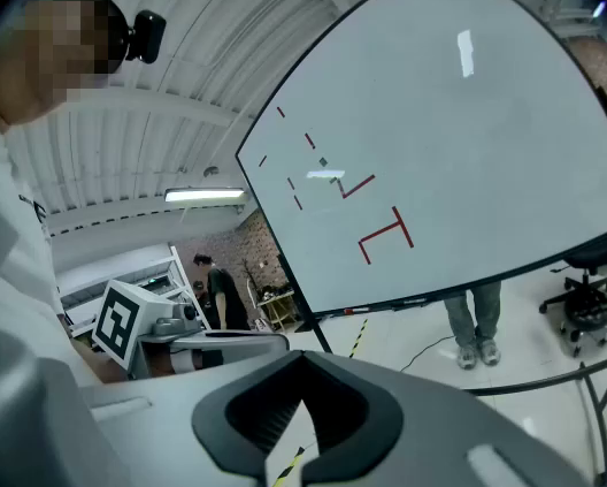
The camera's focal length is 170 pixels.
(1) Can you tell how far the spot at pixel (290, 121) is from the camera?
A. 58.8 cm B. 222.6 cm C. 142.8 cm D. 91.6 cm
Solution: A
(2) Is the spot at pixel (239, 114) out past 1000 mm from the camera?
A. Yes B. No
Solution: A
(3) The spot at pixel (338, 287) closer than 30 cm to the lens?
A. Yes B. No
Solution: B
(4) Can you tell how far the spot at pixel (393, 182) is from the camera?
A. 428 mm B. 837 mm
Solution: A
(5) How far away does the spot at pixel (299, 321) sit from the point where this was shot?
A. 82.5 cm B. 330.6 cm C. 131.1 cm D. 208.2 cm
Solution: B
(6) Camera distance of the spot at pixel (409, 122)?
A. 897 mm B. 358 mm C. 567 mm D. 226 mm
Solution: B
